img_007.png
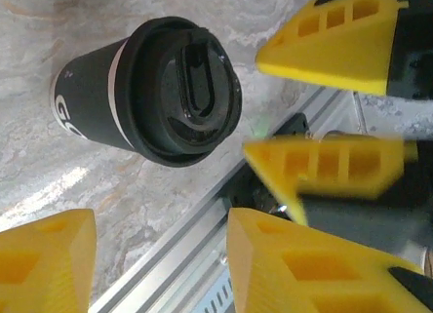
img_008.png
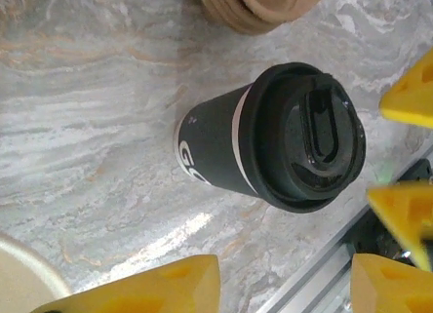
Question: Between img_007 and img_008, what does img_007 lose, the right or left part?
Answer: Left.

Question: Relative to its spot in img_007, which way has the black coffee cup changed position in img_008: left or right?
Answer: Right.

